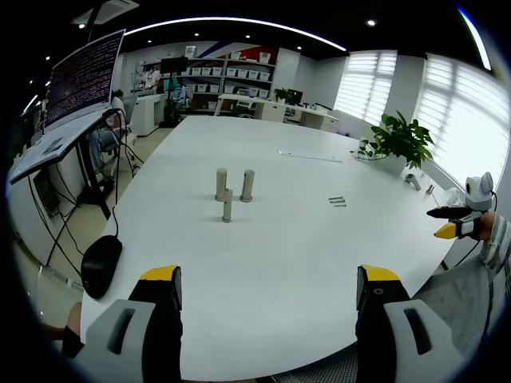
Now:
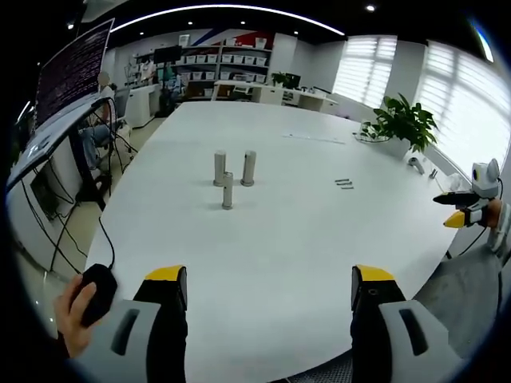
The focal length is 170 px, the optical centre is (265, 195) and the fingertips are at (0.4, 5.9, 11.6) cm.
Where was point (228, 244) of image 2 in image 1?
[226, 254]
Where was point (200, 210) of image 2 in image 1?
[201, 222]
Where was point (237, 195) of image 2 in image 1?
[236, 209]
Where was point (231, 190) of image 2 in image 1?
[230, 205]
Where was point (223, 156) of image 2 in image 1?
[225, 174]
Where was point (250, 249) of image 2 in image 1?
[246, 259]
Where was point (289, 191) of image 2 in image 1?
[285, 208]
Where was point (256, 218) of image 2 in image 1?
[253, 231]
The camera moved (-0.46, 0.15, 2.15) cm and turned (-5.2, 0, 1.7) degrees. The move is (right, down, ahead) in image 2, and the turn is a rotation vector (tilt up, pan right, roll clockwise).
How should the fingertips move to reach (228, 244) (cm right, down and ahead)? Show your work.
In image 1: (226, 254)
Lens distortion: small
With the camera's turn undone = (226, 254) rotated by (5.2, 0, -1.7) degrees = (229, 238)
Shift in y = 238 − 244 = -6 px, too small to triangulate
Depth by eye ≈ 21.4 cm
Right of the camera ≈ -4.9 cm
Down from the camera ≈ 6.5 cm
From the fingertips = (right, down, depth) − fingertips = (-4.9, 6.5, 21.4) − (0.4, 5.9, 11.6) = (-5.3, 0.6, 9.8) cm
If I closed now, would that point be between the fingertips? no
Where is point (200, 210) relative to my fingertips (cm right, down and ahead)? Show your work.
In image 1: (201, 222)
Lens distortion: small
With the camera's turn undone = (201, 222) rotated by (5.2, 0, -1.7) degrees = (202, 208)
Shift in x = 202 − 200 = 2 px, too small to triangulate
Depth by eye ≈ 25.1 cm
Right of the camera ≈ -10.2 cm
Down from the camera ≈ 2.3 cm
From the fingertips = (right, down, depth) − fingertips = (-10.2, 2.3, 25.1) − (0.4, 5.9, 11.6) = (-10.6, -3.6, 13.5) cm
If I closed now, would that point be between the fingertips? no
